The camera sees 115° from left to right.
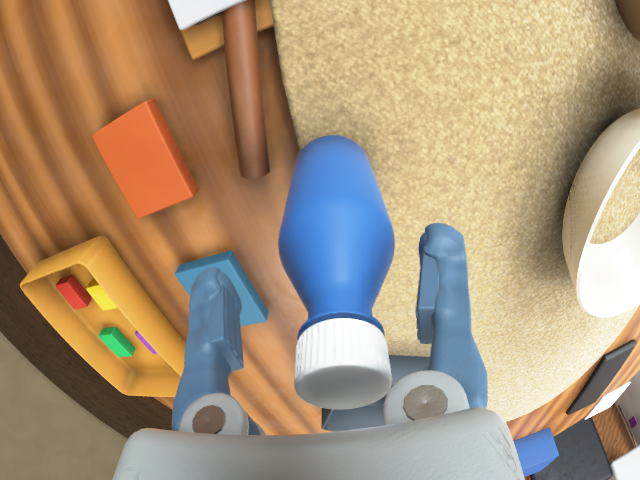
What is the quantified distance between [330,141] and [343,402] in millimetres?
147

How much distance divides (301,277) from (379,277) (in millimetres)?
29

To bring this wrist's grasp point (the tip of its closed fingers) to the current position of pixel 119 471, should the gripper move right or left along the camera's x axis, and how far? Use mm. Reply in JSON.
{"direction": "left", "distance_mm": 39}

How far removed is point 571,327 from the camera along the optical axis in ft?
1.047

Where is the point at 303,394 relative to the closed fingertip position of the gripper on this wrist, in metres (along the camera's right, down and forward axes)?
(-0.006, 0.033, -0.038)

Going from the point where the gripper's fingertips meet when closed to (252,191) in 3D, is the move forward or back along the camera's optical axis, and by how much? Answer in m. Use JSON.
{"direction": "forward", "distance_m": 0.113}

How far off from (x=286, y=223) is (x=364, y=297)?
0.154 ft

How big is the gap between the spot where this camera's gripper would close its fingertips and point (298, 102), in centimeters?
11.7

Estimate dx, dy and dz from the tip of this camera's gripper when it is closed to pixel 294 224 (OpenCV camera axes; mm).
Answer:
(-12, -17, 2)

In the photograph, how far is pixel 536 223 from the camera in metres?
0.232

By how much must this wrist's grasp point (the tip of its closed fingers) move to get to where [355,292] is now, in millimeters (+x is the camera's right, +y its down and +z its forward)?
(10, 6, -20)

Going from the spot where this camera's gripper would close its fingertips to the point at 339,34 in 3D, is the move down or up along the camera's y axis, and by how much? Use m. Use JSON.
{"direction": "up", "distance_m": 0.133}

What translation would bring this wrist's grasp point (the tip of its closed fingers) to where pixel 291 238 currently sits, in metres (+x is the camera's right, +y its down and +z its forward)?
(-0.013, -0.012, 0.001)

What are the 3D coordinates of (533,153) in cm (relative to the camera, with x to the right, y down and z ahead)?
(16.2, -6.6, 19.8)

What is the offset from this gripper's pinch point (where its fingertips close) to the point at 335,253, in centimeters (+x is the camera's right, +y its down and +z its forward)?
(0.4, -0.6, -1.3)

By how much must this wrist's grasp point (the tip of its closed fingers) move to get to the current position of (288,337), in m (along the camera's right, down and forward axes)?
(-0.036, 0.094, 0.209)

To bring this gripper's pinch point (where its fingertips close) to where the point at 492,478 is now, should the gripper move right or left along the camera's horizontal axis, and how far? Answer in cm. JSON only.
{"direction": "right", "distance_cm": 2.2}

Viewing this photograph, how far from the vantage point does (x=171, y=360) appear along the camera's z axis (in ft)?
0.994

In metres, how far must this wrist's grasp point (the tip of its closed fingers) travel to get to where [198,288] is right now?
0.049

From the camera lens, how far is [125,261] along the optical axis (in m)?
0.277
